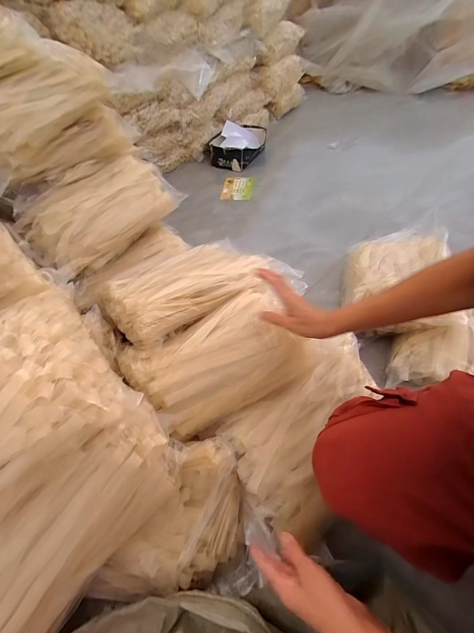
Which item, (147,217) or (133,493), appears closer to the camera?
(133,493)

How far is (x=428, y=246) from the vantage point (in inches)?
31.99

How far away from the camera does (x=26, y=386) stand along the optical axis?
0.315 m

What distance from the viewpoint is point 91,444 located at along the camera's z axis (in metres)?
0.387

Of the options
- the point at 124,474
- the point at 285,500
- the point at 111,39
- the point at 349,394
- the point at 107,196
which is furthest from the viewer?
the point at 111,39

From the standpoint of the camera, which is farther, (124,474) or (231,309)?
(231,309)

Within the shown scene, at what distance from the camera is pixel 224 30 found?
52.62 inches

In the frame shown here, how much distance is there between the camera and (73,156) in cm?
79.8

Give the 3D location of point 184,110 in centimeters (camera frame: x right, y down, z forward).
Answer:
(-26.0, -100.9, 137.5)

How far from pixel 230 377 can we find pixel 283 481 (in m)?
0.191

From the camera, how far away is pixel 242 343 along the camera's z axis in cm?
55.5

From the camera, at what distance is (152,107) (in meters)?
1.272

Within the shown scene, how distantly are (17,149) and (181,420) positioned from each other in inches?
27.13

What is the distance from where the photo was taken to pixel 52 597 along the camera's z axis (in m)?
0.394

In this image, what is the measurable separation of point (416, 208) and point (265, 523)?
118.8cm

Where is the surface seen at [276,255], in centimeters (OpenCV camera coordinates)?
(13.5, -21.7, 102.1)

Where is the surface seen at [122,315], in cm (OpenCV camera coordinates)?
(-23.8, -0.2, 59.2)

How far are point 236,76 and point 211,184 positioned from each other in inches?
24.91

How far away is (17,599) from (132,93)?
4.965 ft

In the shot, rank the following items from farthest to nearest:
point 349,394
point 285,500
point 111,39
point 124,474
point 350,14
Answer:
point 350,14, point 111,39, point 349,394, point 285,500, point 124,474

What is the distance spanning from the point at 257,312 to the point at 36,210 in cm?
56.5

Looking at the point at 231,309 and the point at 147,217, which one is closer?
the point at 231,309

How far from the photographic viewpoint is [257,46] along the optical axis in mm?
1553
